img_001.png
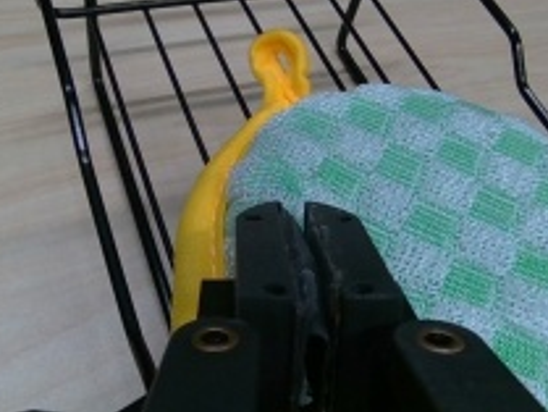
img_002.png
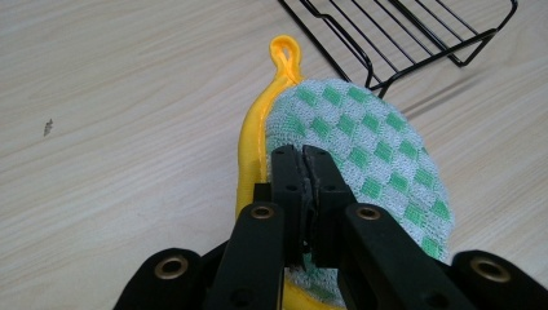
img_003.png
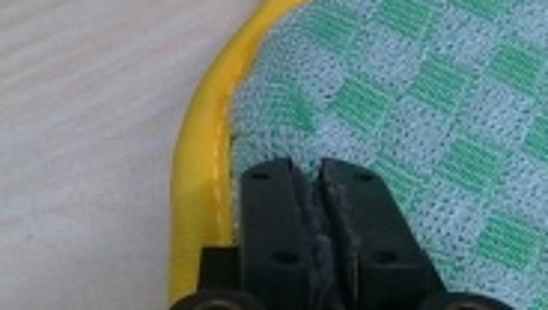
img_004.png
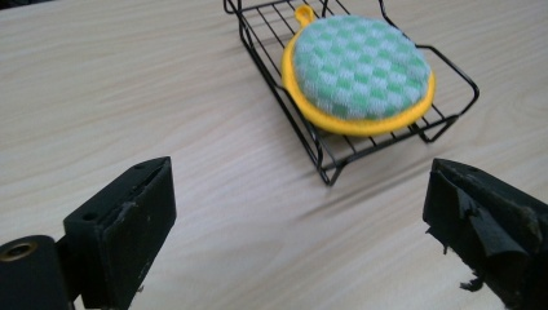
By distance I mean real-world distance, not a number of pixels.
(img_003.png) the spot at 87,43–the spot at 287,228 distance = 9.1 cm
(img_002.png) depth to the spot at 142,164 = 21.9 cm
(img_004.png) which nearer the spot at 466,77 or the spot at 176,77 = the spot at 466,77
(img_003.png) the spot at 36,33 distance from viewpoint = 15.7 cm
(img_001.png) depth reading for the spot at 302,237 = 10.8 cm
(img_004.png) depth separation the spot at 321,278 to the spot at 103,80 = 7.8 cm
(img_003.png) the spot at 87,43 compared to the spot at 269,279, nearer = the spot at 269,279
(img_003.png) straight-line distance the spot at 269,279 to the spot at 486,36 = 7.7 cm
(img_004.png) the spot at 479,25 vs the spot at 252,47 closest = the spot at 252,47
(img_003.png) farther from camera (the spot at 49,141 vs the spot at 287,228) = the spot at 49,141
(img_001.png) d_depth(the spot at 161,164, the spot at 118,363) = 4.3 cm
